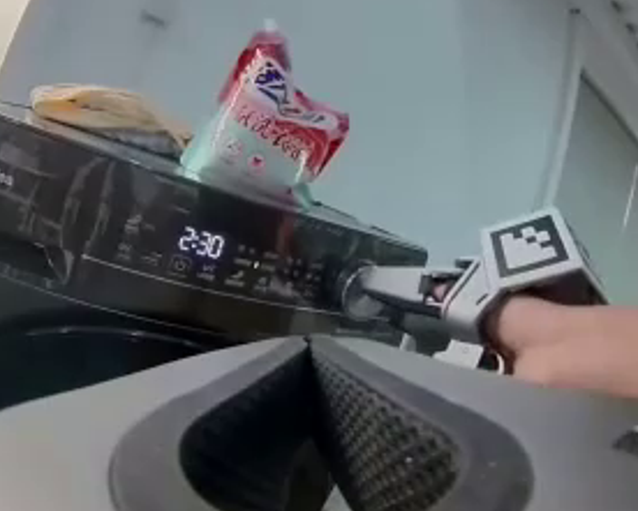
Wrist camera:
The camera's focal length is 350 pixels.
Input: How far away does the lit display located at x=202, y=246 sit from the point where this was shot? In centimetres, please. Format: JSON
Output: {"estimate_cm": 31.7}
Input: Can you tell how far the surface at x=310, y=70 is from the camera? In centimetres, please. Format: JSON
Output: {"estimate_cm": 104.0}
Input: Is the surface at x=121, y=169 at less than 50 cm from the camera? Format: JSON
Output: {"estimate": true}
